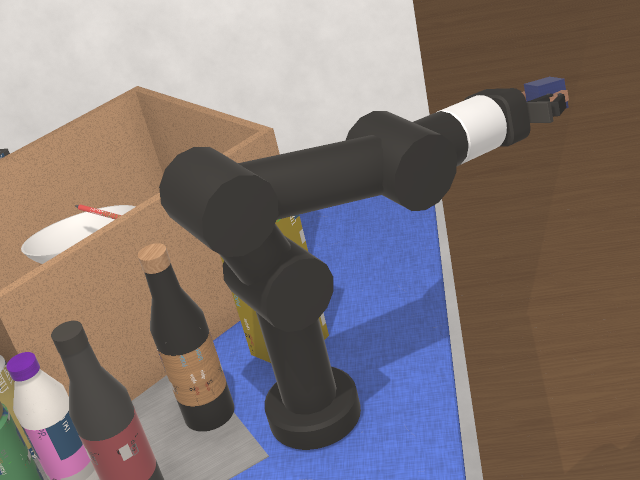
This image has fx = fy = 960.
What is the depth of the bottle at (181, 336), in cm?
103.1
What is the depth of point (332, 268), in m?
1.301
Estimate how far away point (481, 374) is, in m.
2.276
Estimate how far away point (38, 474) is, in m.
1.045
